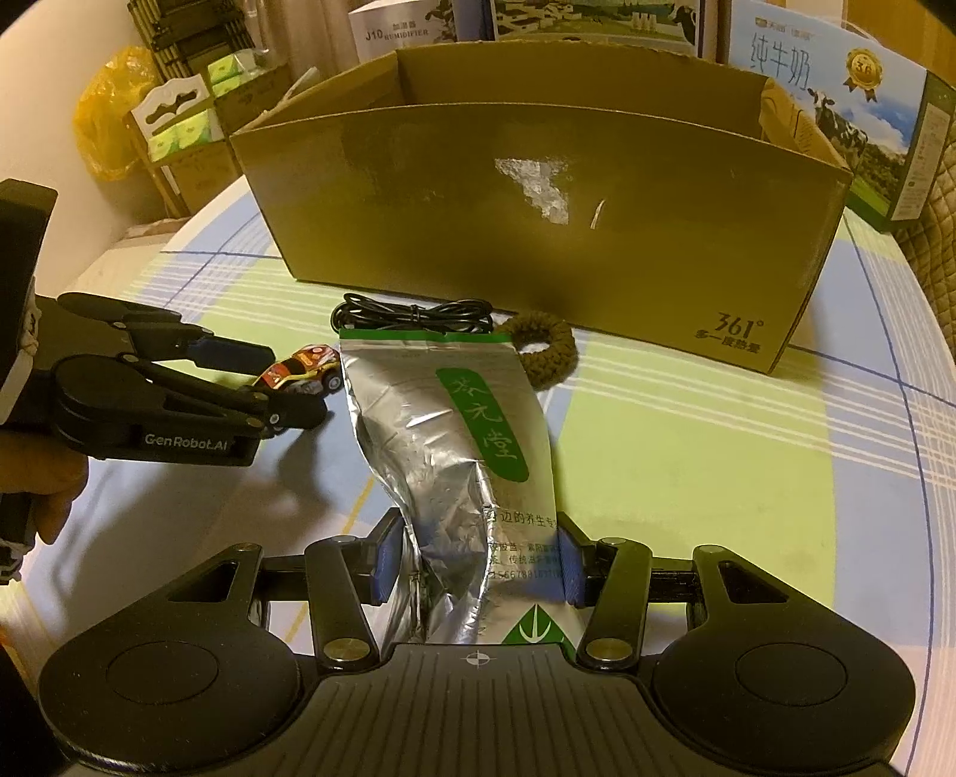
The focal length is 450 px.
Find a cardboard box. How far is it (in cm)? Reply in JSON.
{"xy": [662, 198], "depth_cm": 16.3}
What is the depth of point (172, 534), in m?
0.197
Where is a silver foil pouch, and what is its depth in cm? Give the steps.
Pixel: (449, 424)
Edge pixels: (395, 500), (551, 472)
Size in the image = √((551 − 395)² + (500 − 472)²) = 158 px
True size ≈ 4.7 cm
Depth = focal length × true size / size in the image = 450 × 4.7 / 158 = 13.4 cm
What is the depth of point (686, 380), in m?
0.219
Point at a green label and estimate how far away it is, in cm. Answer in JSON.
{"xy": [466, 387], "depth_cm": 14.7}
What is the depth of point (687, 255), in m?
0.180
